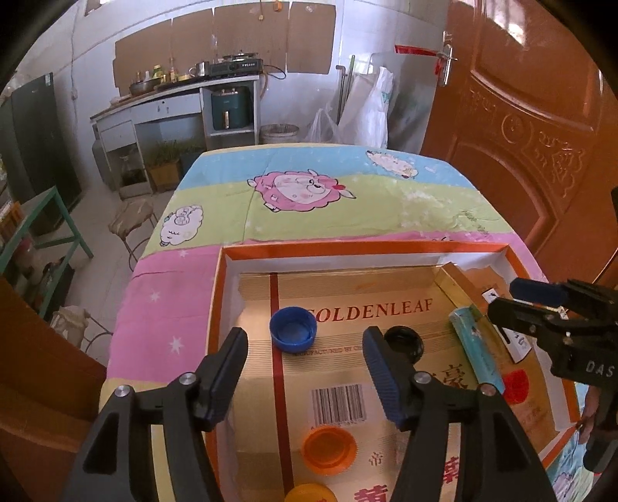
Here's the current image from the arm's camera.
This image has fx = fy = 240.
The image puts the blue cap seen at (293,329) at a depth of 155 mm.
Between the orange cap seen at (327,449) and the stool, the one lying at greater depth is the stool.
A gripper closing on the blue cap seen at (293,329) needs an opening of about 30 mm.
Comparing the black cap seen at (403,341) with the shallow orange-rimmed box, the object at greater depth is the shallow orange-rimmed box.
